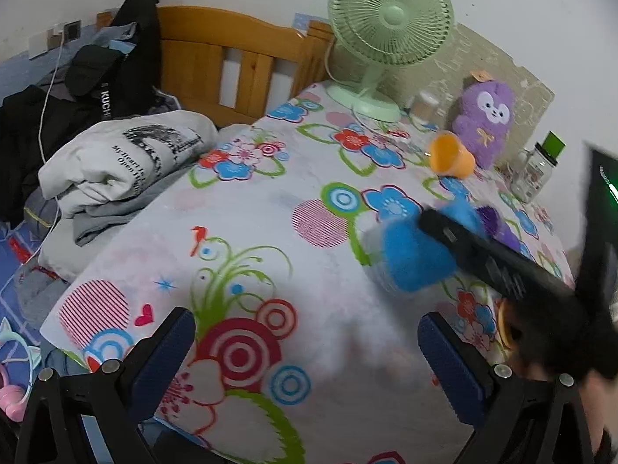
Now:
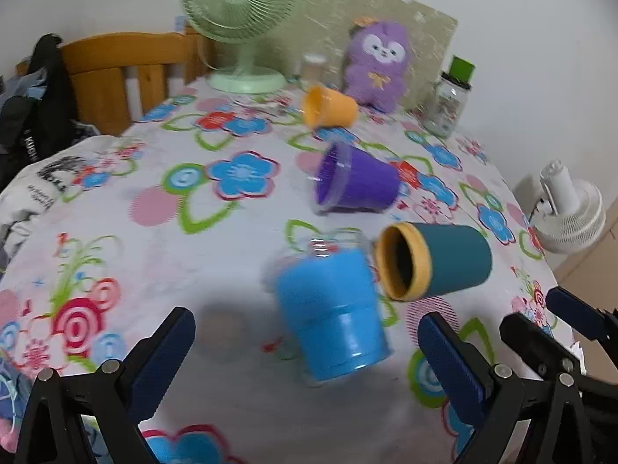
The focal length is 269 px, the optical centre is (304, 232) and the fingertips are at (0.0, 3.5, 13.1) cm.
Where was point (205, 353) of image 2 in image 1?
[388, 386]
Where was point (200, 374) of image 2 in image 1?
[383, 405]
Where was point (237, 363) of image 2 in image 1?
[413, 394]
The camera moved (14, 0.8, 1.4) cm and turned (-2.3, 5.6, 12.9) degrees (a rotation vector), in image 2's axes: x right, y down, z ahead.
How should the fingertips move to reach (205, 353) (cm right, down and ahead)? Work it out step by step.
In image 1: (388, 386)
Lens distortion: too large to triangulate
Depth ~ 16.5 cm
Right of the camera ~ -6.9 cm
Down from the camera ~ 8.5 cm
Offset = (right, down, depth) - fingertips = (-6.9, 8.5, 16.5) - (0.0, 3.5, 13.1) = (-6.9, 5.0, 3.4) cm
Between the fingers? no
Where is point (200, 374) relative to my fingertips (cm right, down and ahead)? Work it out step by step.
In image 1: (383, 405)
Lens distortion: too large to triangulate
Depth ~ 15.4 cm
Right of the camera ~ -7.1 cm
Down from the camera ~ 9.6 cm
Offset = (right, down, depth) - fingertips = (-7.1, 9.6, 15.4) - (0.0, 3.5, 13.1) = (-7.1, 6.1, 2.3) cm
Between the fingers? no
